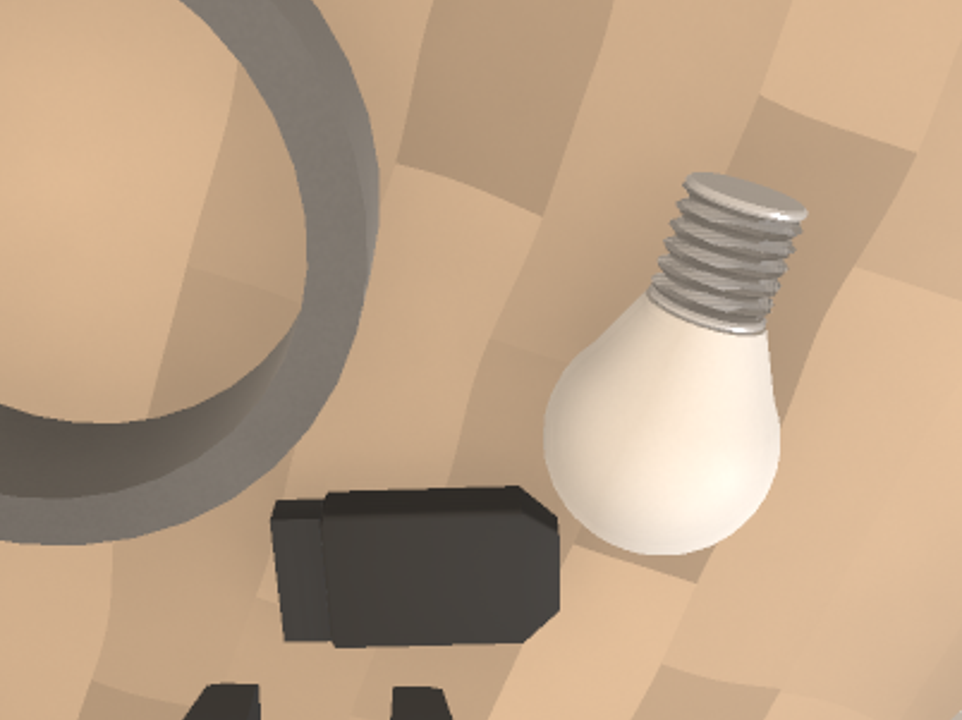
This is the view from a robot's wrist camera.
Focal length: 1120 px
<question>find the forward offset of the plug at pixel 415,568 from the fingertips along the tool axis
(Unit: millimeters) A rough figure will do. Number only.</question>
<answer>73</answer>
<question>Determine the left-right offset of the bulb at pixel 680,383 from the fingertips. (Unit: millimeters) A rough figure will do.</question>
<answer>right by 40</answer>
<question>Sideways distance, fingertips to the plug at pixel 415,568? (Unit: millimeters) A rough figure will do.</question>
<answer>right by 5</answer>
<question>Which is closer to the end-of-arm tool, pixel 348,293 or pixel 647,601?</question>
<answer>pixel 348,293</answer>
<question>Give the distance from the end effector fingertips to pixel 120,376. (Unit: millimeters) A rough figure will do. Number only.</question>
<answer>93</answer>
